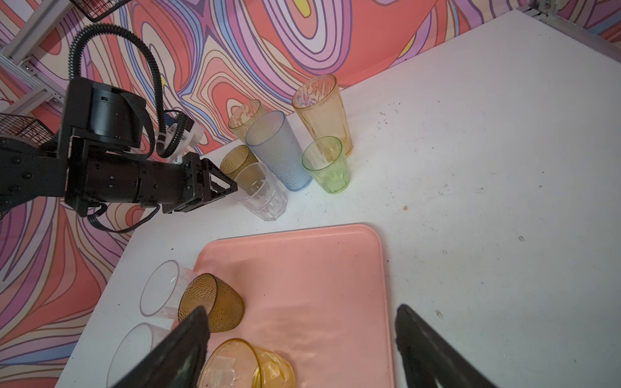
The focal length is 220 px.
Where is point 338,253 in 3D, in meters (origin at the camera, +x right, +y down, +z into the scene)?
(0.063, 0.089, 0.339)

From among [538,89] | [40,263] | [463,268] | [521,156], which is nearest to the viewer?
[463,268]

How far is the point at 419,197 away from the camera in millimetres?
330

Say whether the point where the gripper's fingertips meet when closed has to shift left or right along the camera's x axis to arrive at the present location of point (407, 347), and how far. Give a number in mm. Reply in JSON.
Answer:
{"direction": "right", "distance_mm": 43}

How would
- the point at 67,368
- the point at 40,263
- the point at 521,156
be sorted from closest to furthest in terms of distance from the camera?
the point at 521,156
the point at 67,368
the point at 40,263

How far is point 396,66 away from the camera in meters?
0.535

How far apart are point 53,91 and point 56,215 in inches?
13.56

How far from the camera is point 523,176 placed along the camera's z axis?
0.924 ft

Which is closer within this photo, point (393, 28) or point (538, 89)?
point (538, 89)

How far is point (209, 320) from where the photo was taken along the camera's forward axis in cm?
29.4

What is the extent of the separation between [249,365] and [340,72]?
62.8 centimetres

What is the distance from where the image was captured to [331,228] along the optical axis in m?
0.363

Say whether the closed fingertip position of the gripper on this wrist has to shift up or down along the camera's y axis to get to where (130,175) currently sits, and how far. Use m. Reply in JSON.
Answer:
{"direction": "up", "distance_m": 0.071}

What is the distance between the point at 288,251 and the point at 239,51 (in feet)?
1.657

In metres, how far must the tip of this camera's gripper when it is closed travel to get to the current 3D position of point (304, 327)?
0.243

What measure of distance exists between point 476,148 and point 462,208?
0.103 m

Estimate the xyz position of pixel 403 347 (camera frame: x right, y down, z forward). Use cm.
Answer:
(4.2, 5.8, 8.7)

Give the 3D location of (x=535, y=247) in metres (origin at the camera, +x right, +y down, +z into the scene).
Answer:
(0.262, 0.056, 0.239)

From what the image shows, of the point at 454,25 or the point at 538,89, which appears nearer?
the point at 538,89

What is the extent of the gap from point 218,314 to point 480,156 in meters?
0.435

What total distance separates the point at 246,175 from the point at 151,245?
1.280ft

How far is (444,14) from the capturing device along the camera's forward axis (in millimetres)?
493

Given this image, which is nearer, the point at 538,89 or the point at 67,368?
the point at 538,89

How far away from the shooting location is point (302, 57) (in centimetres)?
57.6

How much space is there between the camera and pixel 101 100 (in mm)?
230

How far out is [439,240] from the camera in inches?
11.26

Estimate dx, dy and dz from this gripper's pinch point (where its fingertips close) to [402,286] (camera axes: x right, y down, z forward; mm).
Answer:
(134, 62, 183)
